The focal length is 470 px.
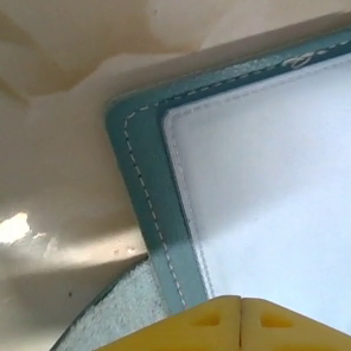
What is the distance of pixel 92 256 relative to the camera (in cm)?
11.1

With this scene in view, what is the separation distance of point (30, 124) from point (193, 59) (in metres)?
0.035

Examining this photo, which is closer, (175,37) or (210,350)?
(210,350)

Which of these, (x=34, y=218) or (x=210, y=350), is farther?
(x=34, y=218)

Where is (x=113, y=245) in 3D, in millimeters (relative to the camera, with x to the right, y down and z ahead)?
(-14, 16, 111)

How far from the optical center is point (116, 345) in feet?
0.246

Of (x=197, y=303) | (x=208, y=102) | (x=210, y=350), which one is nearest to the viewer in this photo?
(x=210, y=350)

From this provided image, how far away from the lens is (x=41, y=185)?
0.100 metres

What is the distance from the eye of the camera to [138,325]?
0.115m

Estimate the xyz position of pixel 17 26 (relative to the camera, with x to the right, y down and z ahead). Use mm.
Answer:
(-28, -27, 86)

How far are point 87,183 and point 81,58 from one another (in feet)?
0.087

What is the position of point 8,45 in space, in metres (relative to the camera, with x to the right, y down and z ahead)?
(-0.030, -0.023, 0.087)

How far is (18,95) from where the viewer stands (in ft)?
0.299

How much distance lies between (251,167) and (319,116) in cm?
1.9

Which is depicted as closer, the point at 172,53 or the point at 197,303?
the point at 172,53

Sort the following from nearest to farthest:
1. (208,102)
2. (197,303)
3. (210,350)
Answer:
(210,350), (208,102), (197,303)

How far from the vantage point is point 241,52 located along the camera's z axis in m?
0.098

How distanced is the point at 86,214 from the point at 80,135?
1.8 cm

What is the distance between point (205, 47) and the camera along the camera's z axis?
0.096 meters

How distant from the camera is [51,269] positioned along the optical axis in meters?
0.110

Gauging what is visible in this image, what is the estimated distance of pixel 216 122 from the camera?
95mm

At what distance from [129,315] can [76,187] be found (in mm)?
33
